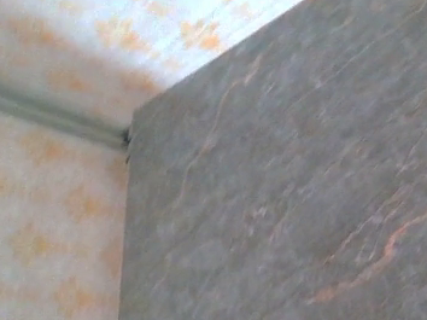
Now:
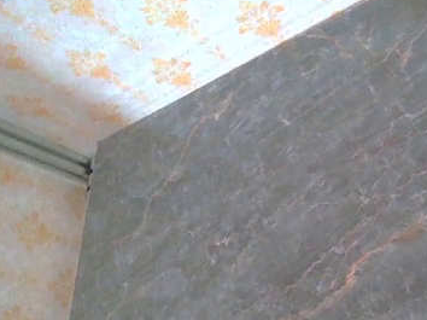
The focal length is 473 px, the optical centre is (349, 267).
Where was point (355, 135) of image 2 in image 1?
[390, 96]
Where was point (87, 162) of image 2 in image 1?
[124, 132]
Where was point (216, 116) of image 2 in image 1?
[246, 79]
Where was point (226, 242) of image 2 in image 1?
[262, 212]
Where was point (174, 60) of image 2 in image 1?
[200, 23]
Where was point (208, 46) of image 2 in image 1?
[233, 5]
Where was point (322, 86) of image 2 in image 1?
[354, 42]
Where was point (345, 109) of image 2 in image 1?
[379, 67]
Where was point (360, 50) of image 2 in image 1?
out of view
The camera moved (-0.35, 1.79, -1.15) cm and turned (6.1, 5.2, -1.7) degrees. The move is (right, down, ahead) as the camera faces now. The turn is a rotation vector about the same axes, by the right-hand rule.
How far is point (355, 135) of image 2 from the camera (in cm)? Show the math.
In image 1: (390, 96)
Lens distortion: small
Without the rotation = (390, 96) rotated by (-6.1, -5.2, 1.7) degrees = (350, 152)
Shift in y = 152 - 135 = 17 px
Pixels from centre = 152 - 267 = -115 px
Depth = (focal length × move down - pixels from centre × move ahead) / shift = (473 × 1.79 - (-115) × (-1.15)) / 17 = (846.67 - 132.25) / 17 = 714.42 / 17 = 42.0 cm
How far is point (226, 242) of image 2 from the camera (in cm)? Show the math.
In image 1: (262, 212)
Lens distortion: small
Without the rotation = (262, 212) rotated by (-6.1, -5.2, 1.7) degrees = (218, 259)
Shift in y = 259 - 242 = 17 px
Pixels from centre = 259 - 267 = -8 px
Depth = (focal length × move down - pixels from centre × move ahead) / shift = (473 × 1.79 - (-8) × (-1.15)) / 17 = (846.67 - 9.2) / 17 = 837.47 / 17 = 49.3 cm
